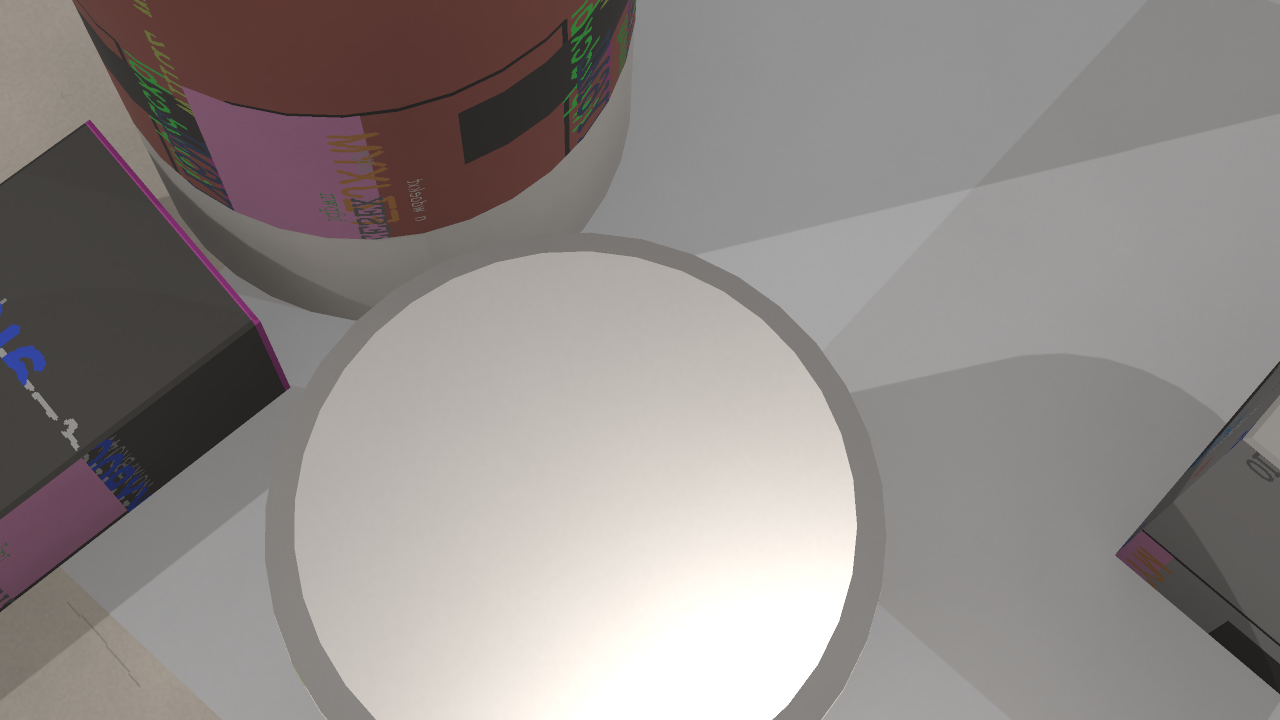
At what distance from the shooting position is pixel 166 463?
34.8cm

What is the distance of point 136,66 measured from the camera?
29.0 cm

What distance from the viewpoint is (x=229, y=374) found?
336 mm

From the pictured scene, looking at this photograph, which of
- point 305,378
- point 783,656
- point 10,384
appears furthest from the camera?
point 305,378

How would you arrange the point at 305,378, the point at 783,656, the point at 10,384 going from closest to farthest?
the point at 783,656
the point at 10,384
the point at 305,378

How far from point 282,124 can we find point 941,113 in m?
0.141

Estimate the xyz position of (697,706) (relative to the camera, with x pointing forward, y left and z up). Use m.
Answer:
(0.237, -0.007, -0.040)

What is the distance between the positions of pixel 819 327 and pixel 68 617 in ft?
0.454

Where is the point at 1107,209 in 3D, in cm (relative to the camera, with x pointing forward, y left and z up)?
(37.6, -8.5, 2.7)

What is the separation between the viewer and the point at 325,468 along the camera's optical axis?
0.244 meters

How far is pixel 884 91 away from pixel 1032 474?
7.6 cm

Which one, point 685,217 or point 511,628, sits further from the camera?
point 685,217

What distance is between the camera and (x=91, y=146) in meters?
0.335

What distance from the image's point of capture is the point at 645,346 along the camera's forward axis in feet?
0.820

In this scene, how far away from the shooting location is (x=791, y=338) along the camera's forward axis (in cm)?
25.2

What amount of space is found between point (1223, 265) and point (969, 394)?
53 mm

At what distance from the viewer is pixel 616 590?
24.1 cm

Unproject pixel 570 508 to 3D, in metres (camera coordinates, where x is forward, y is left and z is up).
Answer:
(0.243, 0.008, -0.017)

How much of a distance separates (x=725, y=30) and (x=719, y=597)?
0.170 meters

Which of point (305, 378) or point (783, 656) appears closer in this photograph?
point (783, 656)

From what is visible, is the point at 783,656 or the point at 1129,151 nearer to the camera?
the point at 783,656

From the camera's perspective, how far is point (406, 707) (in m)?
0.236

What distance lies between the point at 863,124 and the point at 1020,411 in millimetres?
60
